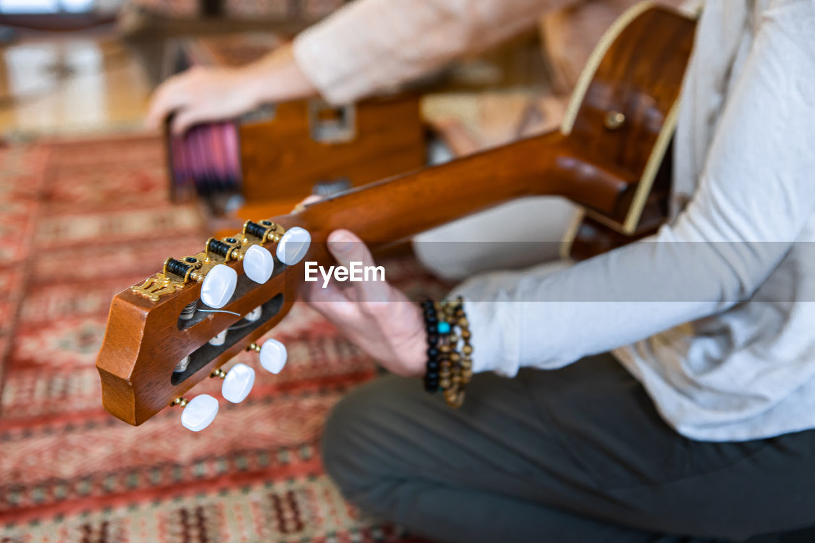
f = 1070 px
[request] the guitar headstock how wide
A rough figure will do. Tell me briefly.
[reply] Around 74 millimetres across.
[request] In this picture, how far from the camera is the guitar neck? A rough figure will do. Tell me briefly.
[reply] Estimated at 714 millimetres.
